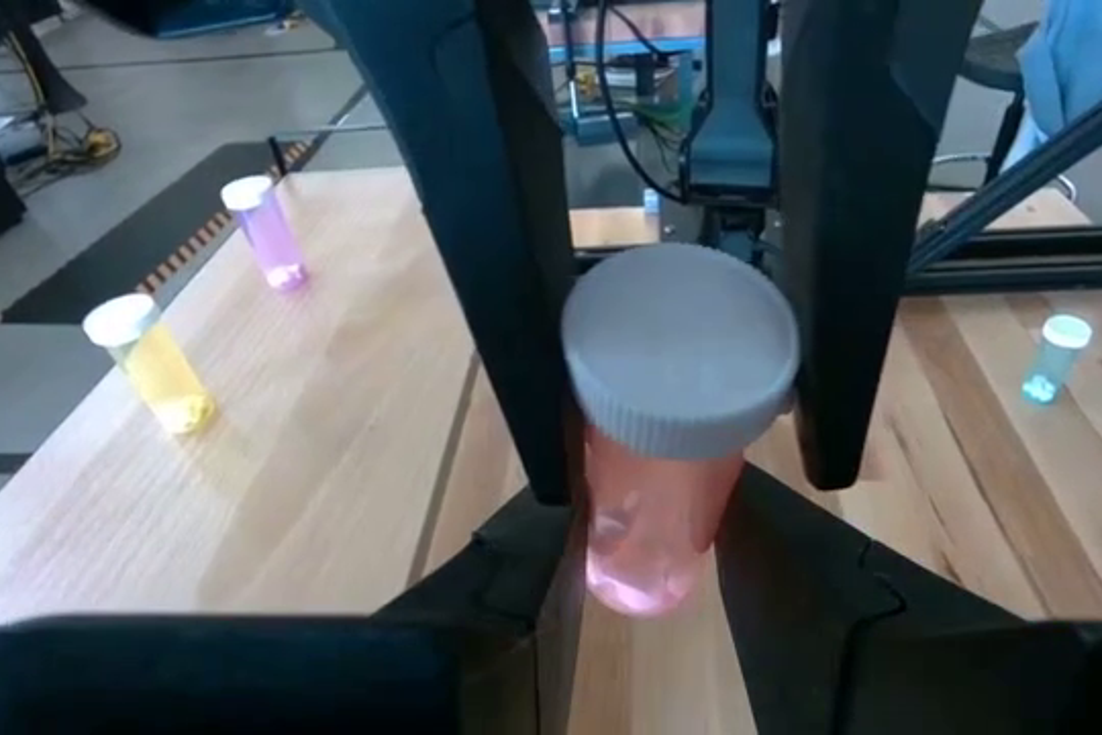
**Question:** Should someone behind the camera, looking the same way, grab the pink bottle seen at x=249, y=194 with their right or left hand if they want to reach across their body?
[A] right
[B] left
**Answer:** [A]

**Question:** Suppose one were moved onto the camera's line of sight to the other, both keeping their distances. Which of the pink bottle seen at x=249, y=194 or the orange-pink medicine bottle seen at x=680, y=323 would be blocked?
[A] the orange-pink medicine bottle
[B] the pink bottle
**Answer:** [B]

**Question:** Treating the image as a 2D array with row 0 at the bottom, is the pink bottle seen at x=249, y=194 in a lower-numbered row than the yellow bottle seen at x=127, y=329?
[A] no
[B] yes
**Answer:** [A]

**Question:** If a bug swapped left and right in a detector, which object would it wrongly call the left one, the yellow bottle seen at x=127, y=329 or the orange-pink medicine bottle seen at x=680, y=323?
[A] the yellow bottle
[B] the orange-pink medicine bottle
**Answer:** [B]

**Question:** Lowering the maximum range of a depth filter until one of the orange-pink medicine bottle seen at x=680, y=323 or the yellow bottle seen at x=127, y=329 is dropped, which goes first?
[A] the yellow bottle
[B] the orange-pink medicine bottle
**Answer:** [A]

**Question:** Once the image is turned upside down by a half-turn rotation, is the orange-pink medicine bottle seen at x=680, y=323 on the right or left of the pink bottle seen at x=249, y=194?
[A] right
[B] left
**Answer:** [B]

